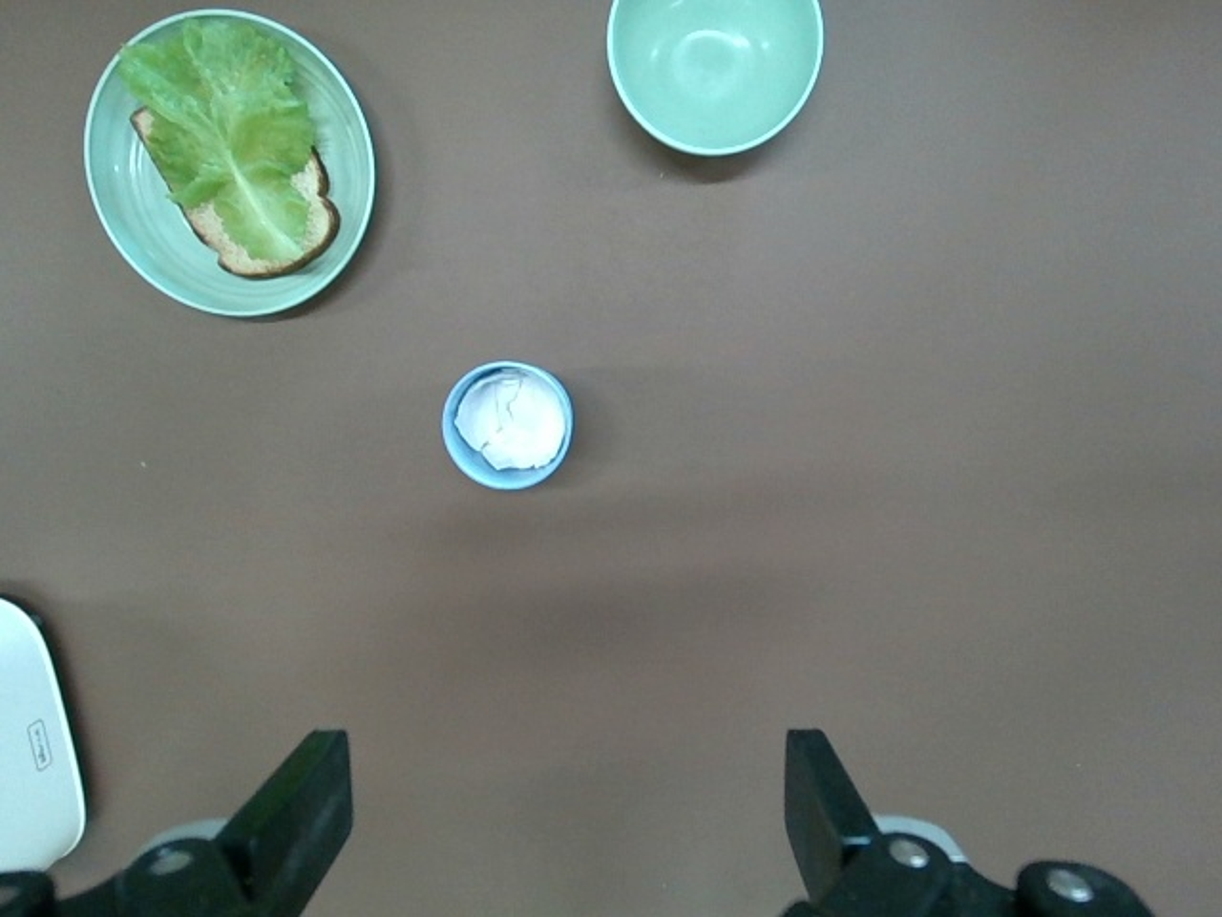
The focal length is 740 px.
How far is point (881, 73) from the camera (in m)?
0.512
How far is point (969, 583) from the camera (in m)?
0.575
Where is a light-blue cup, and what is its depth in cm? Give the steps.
Pixel: (503, 478)
Opposite edges: (506, 362), (506, 490)
Apparent size = 490 - 362 = 128 px
Actual size ≈ 8.6 cm
Depth = focal length · actual size / apparent size = 740 · 8.6 / 128 = 49.7 cm
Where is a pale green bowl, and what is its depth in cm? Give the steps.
Pixel: (715, 75)
Opposite edges: (613, 78), (816, 78)
Apparent size = 816 - 613 = 203 px
Actual size ≈ 13.2 cm
Depth = focal length · actual size / apparent size = 740 · 13.2 / 203 = 48.1 cm
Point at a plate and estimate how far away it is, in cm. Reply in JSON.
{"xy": [146, 224], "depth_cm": 52.9}
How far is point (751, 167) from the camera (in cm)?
52.5
